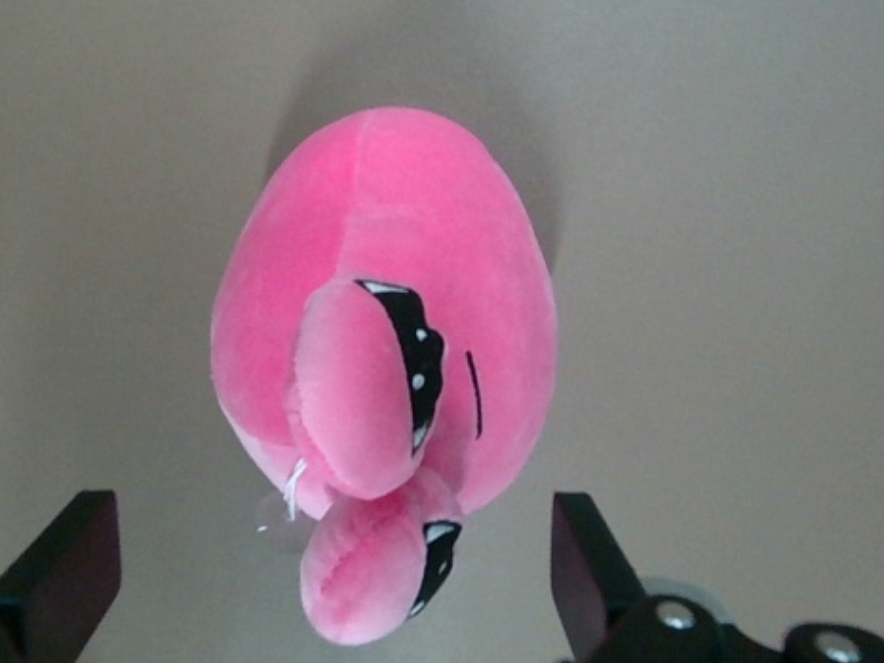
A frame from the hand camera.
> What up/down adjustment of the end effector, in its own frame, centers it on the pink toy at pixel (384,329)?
40 millimeters up
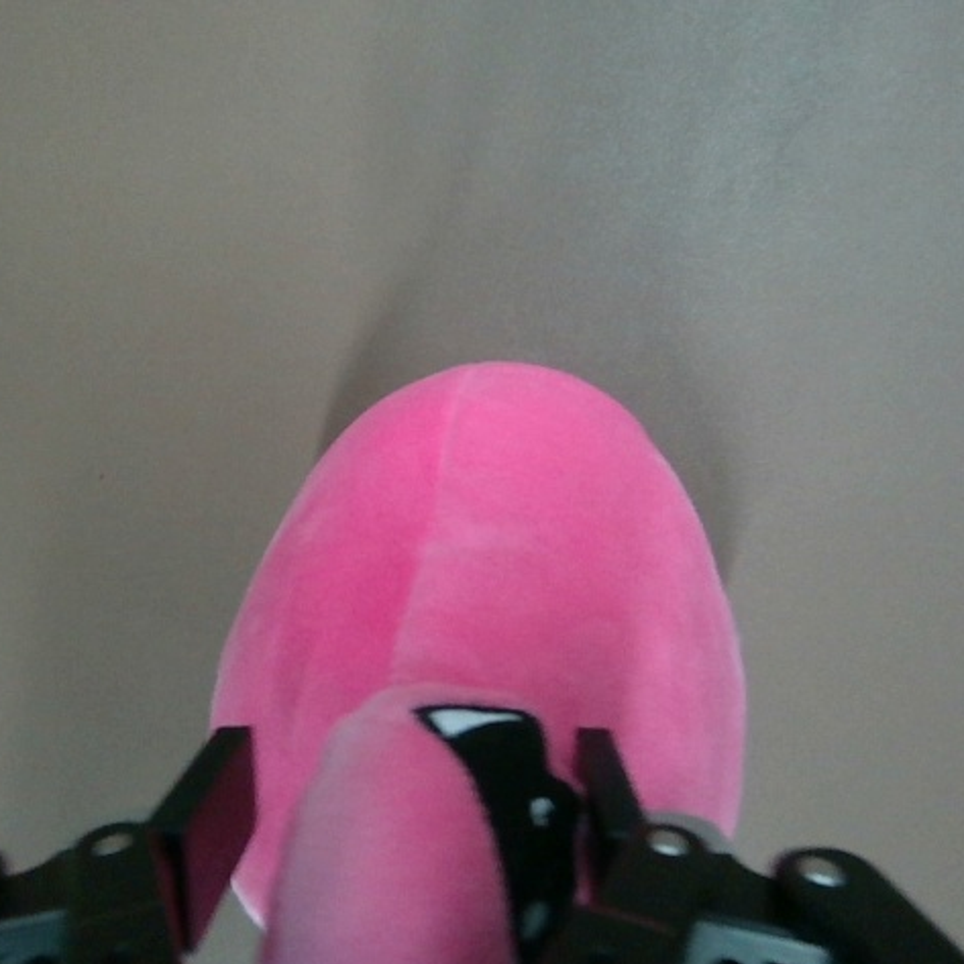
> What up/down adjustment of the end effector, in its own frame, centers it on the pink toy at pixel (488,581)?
45 millimeters up
